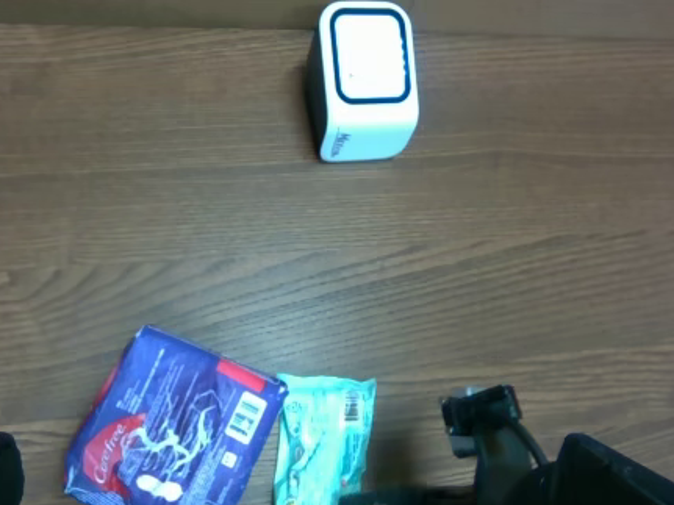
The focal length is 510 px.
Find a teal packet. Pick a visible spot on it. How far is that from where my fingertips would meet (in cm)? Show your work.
Where the fingertips would meet: at (274, 462), depth ~ 9.5 cm
Teal packet: at (327, 415), depth ~ 40.1 cm
Forward = object depth - fingertip depth = 40.1 - 9.5 = 30.6 cm
Right of the fingertips ~ 3.9 cm
Down from the fingertips ~ 7.0 cm
Distance = sqrt(forward**2 + right**2 + down**2) = sqrt(30.6**2 + 3.9**2 + 7.0**2) = 31.6 cm
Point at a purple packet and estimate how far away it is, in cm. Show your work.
Pixel: (171, 438)
Opposite edges: (93, 408), (249, 473)
Span in pixels = sqrt((249 - 93)**2 + (473 - 408)**2) = 169 px
True span ~ 11.6 cm
Depth = focal length * true span / span in pixels = 510 * 11.6 / 169 = 35.0 cm
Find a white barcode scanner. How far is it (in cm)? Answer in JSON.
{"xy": [362, 94], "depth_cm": 45.0}
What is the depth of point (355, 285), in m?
0.467
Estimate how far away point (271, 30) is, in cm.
53.6
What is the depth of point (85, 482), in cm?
33.0
